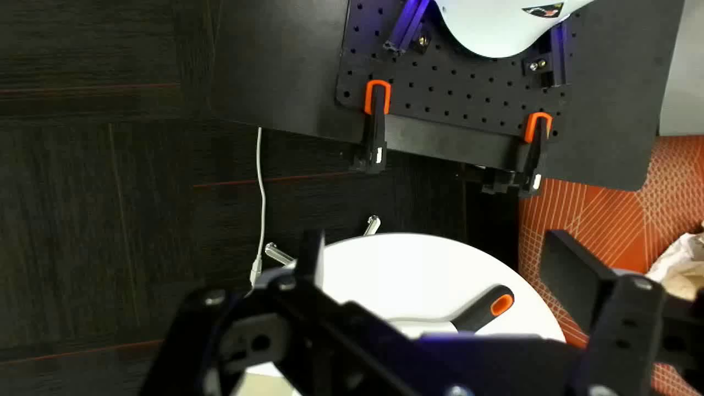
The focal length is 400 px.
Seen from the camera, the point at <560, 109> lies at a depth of 50 centimetres.
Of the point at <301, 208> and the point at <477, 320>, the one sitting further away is the point at <301, 208>.
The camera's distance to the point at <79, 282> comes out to 117 centimetres.
